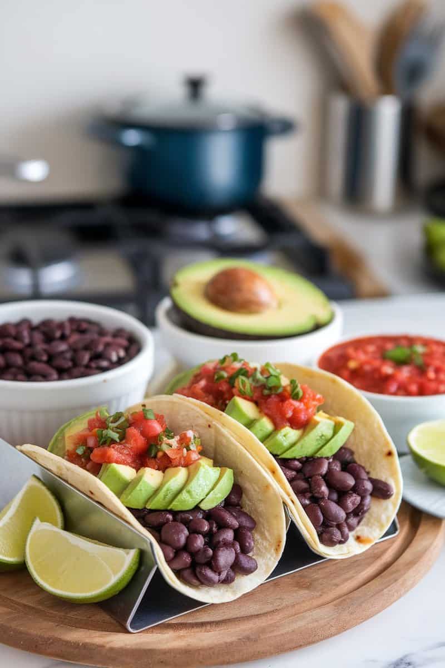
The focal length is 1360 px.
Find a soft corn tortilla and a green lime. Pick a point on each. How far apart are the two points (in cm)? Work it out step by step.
Soft corn tortilla: at (221, 455), depth ≈ 74.8 cm
Green lime: at (77, 564), depth ≈ 71.8 cm
Gap across the image ≈ 9.3 cm
Depth gap = 74.8 - 71.8 = 3.0 cm
Straight-line distance = √(gap across the image² + depth gap²) = √(9.3² + 3.0²) = 9.8 cm
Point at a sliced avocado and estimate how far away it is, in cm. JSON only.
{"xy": [248, 322], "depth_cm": 88.3}
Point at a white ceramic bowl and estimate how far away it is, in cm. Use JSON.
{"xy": [247, 349], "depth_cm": 86.7}
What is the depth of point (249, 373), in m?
0.79
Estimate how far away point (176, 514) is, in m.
0.72
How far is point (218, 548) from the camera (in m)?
0.72
